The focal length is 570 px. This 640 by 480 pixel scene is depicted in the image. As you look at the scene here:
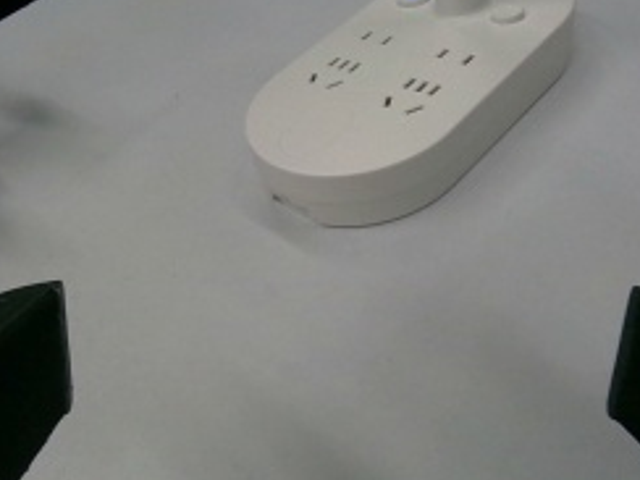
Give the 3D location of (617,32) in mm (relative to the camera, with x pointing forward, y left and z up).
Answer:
(290, -144, 100)

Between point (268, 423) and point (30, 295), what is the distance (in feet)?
0.414

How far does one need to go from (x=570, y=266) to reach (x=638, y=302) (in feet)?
0.411

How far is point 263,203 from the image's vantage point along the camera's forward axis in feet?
0.873

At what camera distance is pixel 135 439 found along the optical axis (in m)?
0.200

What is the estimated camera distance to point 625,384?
92 mm

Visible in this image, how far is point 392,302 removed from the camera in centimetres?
21.4

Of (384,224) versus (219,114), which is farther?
(219,114)

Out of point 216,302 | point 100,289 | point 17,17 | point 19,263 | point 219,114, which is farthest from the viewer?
point 17,17

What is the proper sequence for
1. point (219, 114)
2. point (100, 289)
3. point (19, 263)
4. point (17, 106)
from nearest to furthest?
point (100, 289) < point (19, 263) < point (219, 114) < point (17, 106)

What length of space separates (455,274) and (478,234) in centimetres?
2.1

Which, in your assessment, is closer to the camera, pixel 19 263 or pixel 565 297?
pixel 565 297

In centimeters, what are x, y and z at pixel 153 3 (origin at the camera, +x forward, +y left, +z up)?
(45.0, 13.3, 18.8)

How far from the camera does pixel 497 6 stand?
273 millimetres

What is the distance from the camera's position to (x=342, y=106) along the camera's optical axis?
0.249 meters

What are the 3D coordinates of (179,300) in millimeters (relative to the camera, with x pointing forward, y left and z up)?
(239, 60, -26)

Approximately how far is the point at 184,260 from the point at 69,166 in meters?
0.125

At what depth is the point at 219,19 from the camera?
1.321ft

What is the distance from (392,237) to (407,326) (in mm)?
43

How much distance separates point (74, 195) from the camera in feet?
1.002

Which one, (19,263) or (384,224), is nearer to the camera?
(384,224)

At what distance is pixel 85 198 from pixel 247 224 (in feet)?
0.344

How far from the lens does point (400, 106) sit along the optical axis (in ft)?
0.787
